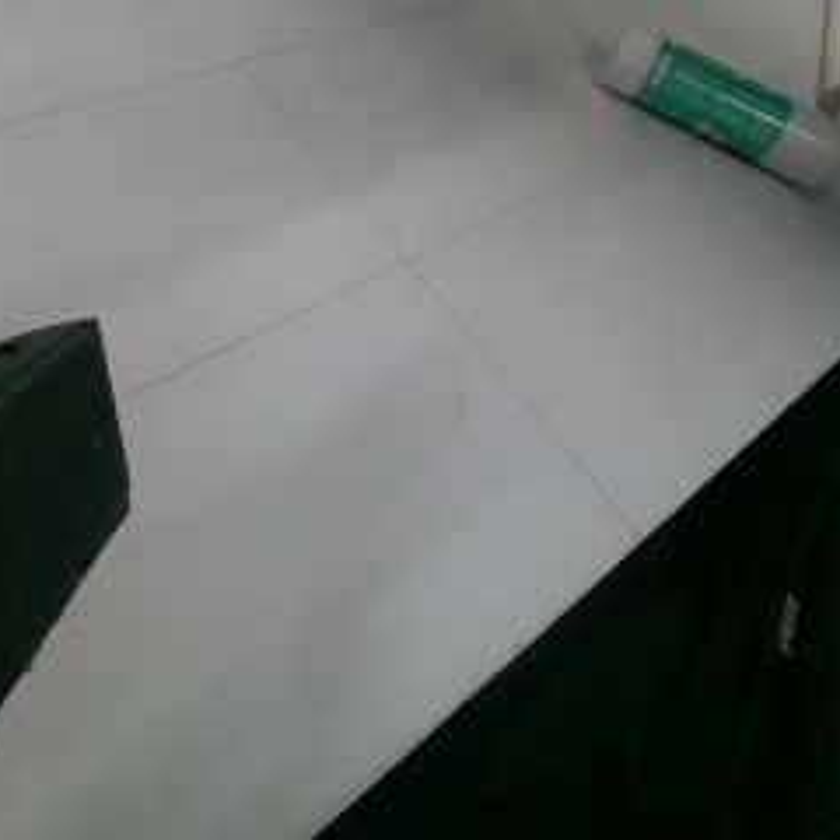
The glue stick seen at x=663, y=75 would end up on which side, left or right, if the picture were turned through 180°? left
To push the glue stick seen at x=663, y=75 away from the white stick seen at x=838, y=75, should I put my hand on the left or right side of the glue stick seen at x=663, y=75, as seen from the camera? right
